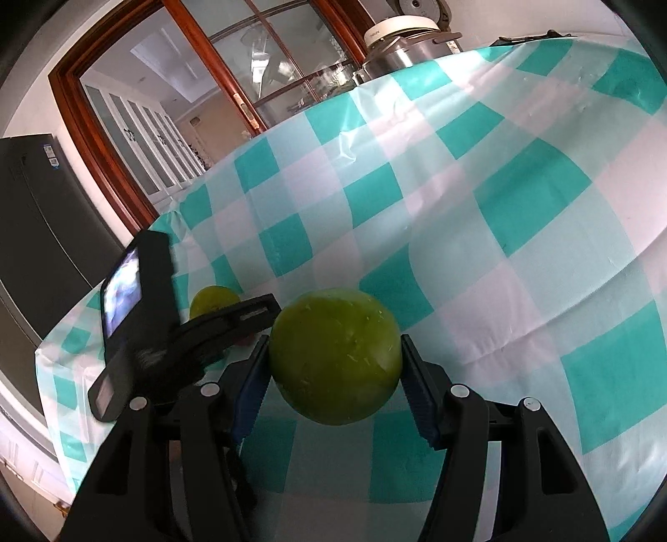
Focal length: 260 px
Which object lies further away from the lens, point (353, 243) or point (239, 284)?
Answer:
point (239, 284)
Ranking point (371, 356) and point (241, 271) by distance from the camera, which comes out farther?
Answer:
point (241, 271)
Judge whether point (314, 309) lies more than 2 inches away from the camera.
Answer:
yes
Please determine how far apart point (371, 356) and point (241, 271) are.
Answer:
around 10.2 inches
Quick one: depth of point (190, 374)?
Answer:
around 4.4 inches
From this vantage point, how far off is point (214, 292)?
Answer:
around 10.4 inches
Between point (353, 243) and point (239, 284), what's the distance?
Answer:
around 6.6 inches
